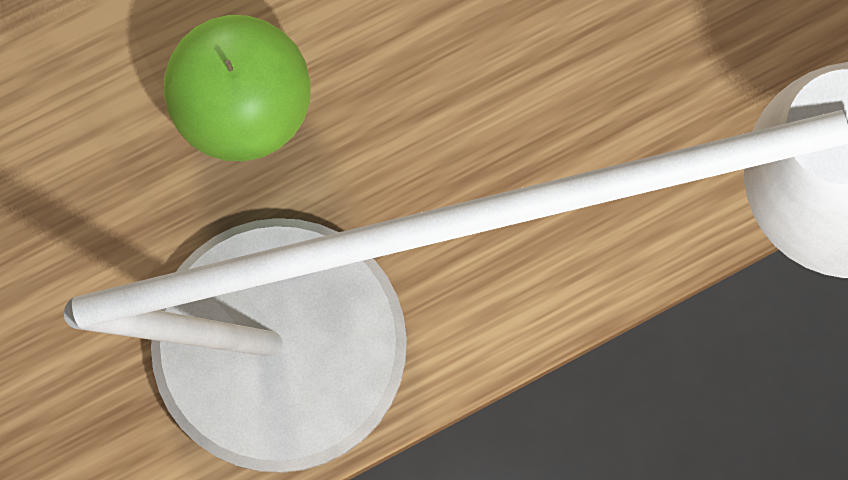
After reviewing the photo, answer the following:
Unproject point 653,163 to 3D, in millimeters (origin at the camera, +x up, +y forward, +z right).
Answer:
(26, 571, 79)

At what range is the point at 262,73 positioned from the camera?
75.7 centimetres

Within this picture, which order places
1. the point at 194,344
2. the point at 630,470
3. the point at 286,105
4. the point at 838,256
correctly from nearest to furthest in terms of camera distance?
the point at 838,256
the point at 194,344
the point at 286,105
the point at 630,470

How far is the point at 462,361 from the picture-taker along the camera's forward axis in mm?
794

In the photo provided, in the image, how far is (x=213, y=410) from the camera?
77.1 centimetres

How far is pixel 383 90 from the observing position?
0.82m

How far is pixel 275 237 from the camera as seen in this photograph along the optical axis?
30.98 inches

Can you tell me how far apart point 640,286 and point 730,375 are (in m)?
0.92

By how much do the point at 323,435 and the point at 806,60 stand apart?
303 mm

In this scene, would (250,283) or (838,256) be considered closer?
(250,283)

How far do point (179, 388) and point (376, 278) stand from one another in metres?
0.10

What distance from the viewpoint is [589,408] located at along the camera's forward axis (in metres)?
1.68

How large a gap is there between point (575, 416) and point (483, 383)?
0.90 metres

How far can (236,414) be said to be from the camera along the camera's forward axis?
771 mm

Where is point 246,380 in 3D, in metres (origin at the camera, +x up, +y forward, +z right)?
(-0.066, 0.774, -0.083)

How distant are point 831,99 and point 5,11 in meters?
0.44

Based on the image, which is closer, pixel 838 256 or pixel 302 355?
pixel 838 256

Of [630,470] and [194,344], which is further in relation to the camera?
[630,470]

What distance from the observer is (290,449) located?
2.519ft

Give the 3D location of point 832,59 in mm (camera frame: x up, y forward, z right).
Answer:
(90, 825, 203)

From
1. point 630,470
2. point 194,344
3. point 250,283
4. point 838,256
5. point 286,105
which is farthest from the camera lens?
point 630,470

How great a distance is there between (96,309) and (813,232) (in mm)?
265

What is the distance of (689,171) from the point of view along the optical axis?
569mm
